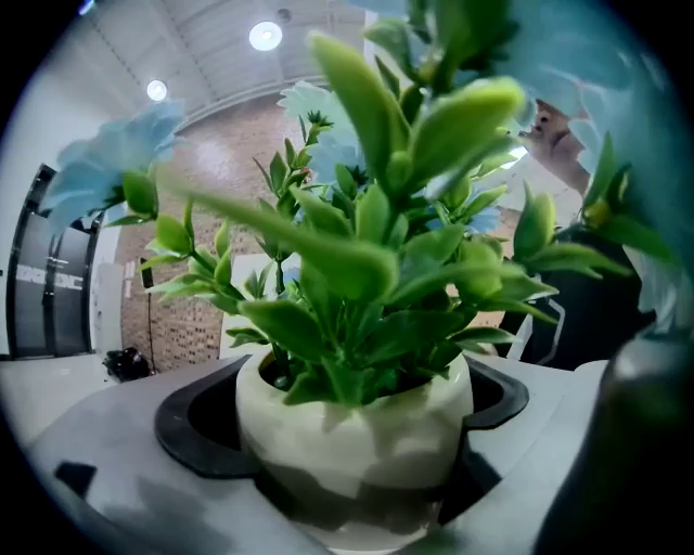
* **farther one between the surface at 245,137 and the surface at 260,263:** The surface at 245,137.
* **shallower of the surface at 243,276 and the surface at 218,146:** The surface at 243,276.
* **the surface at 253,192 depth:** 1.7m.
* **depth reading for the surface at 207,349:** 1.4m.
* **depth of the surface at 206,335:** 1.4m.
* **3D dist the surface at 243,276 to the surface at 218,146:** 2.5m.
